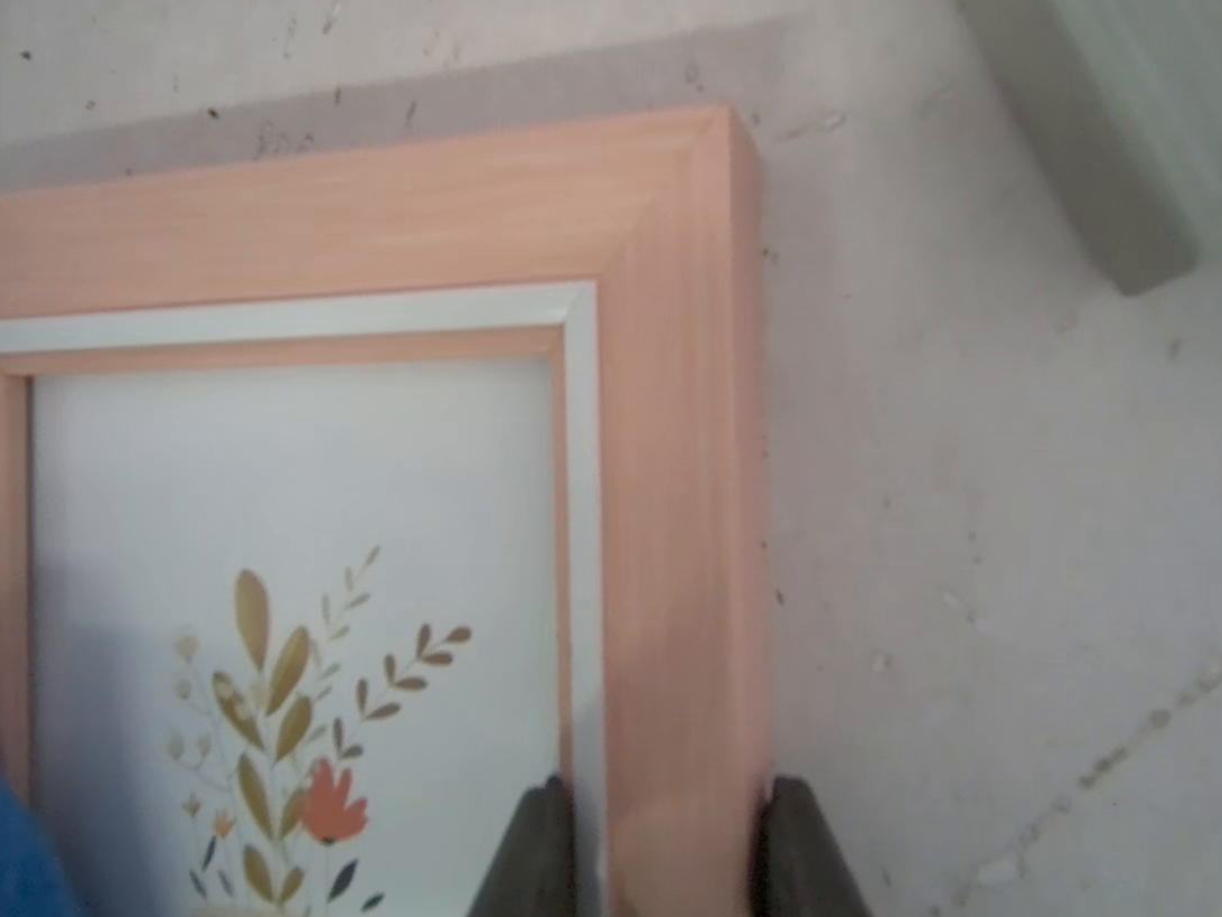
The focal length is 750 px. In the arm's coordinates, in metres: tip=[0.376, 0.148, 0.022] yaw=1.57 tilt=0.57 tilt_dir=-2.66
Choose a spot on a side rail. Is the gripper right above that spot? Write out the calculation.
Side rail: pixel (680, 557)
Where the gripper would land: (664, 834)
Offset right in the picture ≈ 0.001 m
Offset up in the picture ≈ 0.032 m
Picture right, in the arm's axes = (cos(yaw), sin(yaw)) = (cos(1.57), sin(1.57)) = (0.001, 1.000)
Picture up, in the arm's axes = (-sin(yaw), cos(yaw)) = (-1.000, 0.001)
Move = offset right × picture right + offset up × picture up = 0.001 × (0.001, 1.000) + 0.032 × (-1.000, 0.001) = (-0.032, 0.001) m
Goal = tip + move = (0.376, 0.148) + (-0.032, 0.001) = (0.344, 0.149) m
Length of the move = √((-0.032)² + 0.001²) = 0.032 m
Lined up (within 0.02 m)? 0.032 ≥ 0.02, so no
